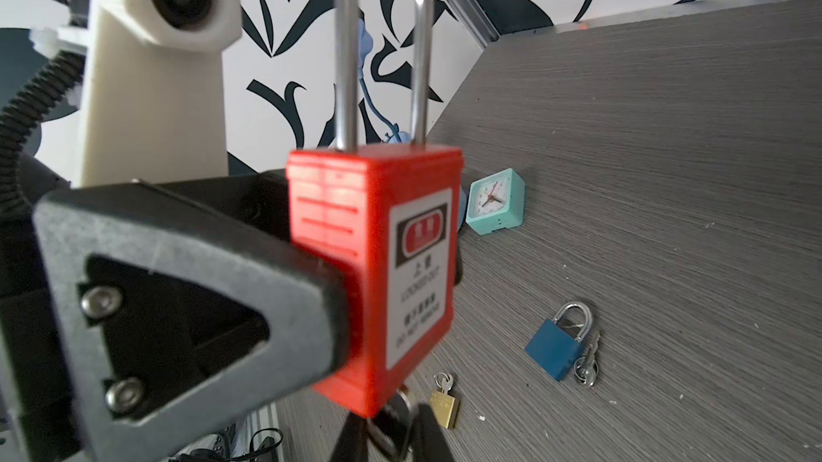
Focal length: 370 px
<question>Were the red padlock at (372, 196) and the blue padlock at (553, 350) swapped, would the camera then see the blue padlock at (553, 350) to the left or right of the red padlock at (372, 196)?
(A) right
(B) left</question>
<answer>B</answer>
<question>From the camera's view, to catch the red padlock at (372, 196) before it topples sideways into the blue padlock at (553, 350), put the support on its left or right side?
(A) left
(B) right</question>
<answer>B</answer>
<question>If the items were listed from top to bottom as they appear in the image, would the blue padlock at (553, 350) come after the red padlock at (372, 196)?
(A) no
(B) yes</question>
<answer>B</answer>
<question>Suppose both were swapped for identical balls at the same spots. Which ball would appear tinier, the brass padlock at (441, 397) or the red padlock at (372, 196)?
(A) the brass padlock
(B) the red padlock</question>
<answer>A</answer>
